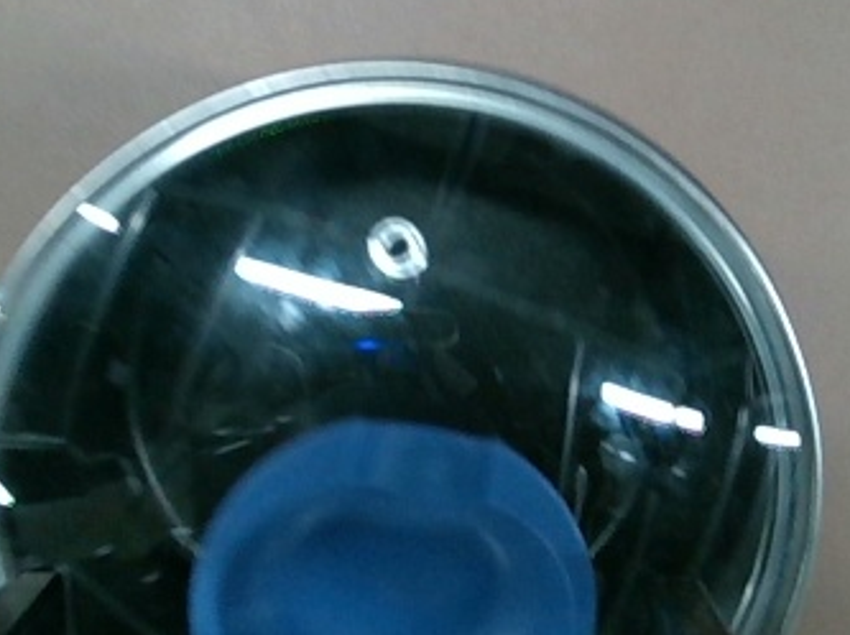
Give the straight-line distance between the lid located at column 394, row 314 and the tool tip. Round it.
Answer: 2 inches
